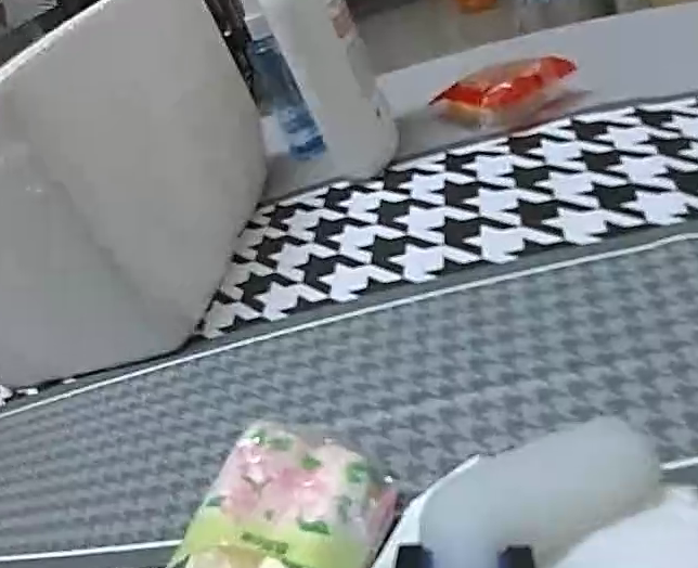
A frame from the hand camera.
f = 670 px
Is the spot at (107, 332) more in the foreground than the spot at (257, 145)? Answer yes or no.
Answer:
yes
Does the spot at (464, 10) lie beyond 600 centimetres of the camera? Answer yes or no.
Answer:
no
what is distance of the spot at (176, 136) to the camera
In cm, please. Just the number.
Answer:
33.9
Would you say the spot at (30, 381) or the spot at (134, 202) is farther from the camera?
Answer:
spot at (30, 381)
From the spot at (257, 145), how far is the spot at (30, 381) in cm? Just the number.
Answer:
20.1
